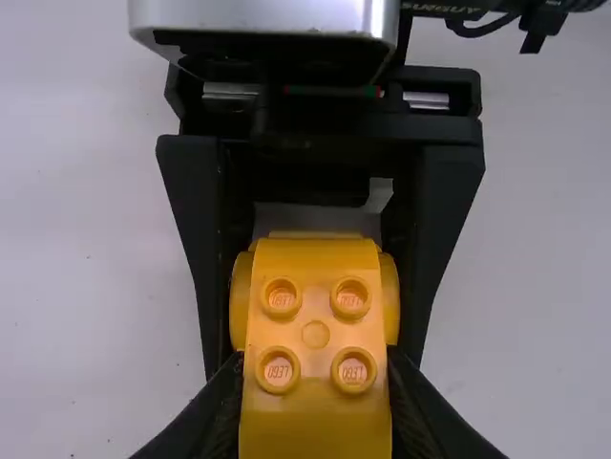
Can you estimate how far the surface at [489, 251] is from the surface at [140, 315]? Looks like 148 mm.
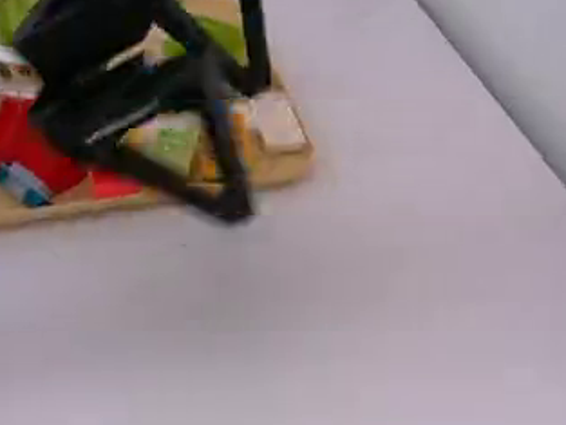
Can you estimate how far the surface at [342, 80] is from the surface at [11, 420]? Looks like 412 mm.
